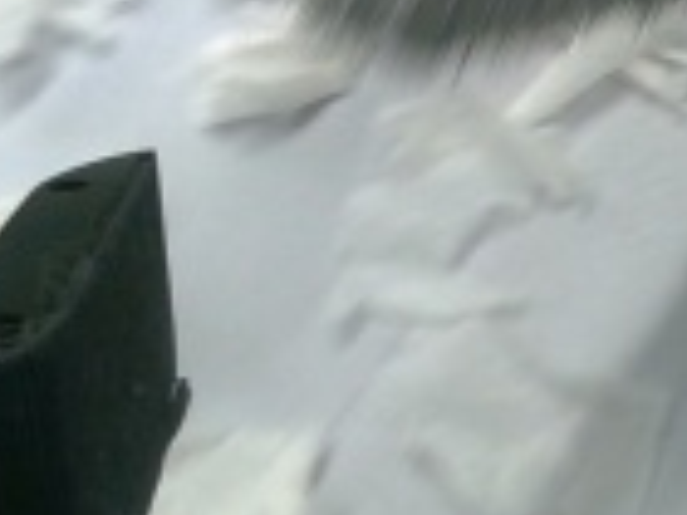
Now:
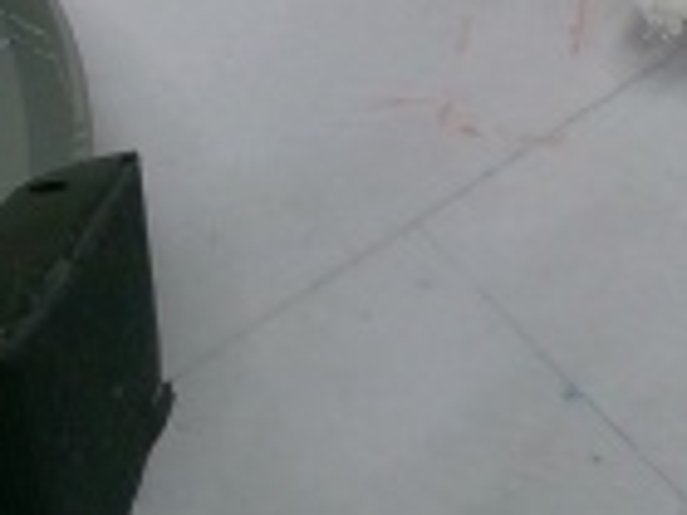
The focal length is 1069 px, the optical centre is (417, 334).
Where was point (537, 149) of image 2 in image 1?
out of view
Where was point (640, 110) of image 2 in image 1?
out of view
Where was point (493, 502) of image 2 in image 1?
out of view
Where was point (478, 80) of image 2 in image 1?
out of view
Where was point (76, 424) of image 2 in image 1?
on the gripper
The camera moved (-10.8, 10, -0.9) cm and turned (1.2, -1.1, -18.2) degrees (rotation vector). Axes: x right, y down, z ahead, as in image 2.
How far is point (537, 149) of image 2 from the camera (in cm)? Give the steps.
Match in image 1: out of view, so can't triangulate
Depth ≈ 20.0 cm
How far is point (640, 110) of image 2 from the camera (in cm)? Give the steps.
Match in image 1: out of view, so can't triangulate
Depth ≈ 20.5 cm
